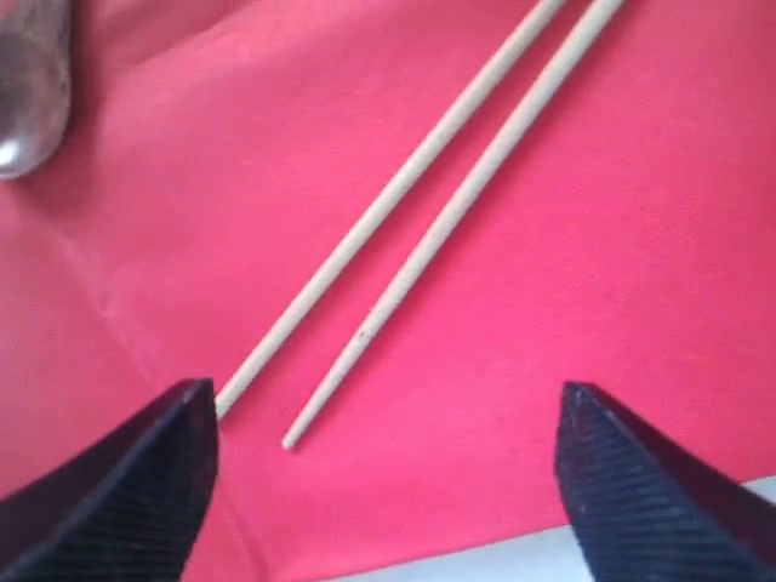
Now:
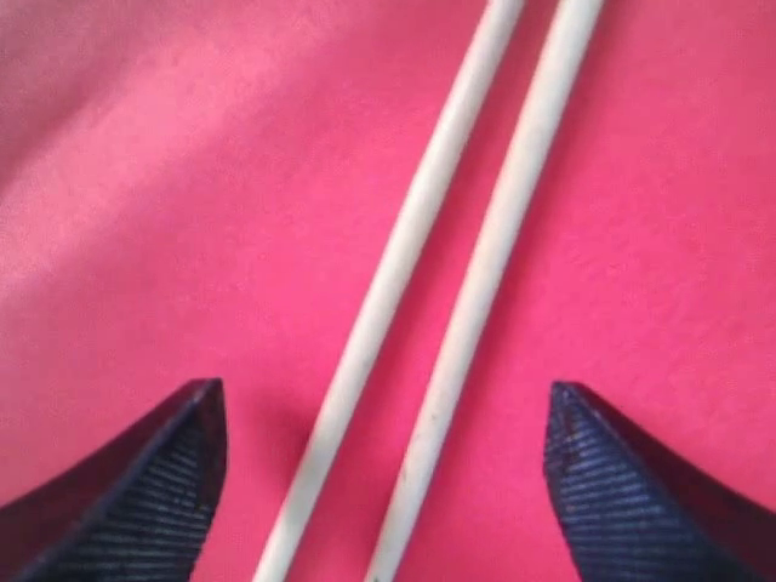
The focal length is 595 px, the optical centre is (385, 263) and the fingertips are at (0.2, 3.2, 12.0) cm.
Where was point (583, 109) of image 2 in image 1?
[579, 88]
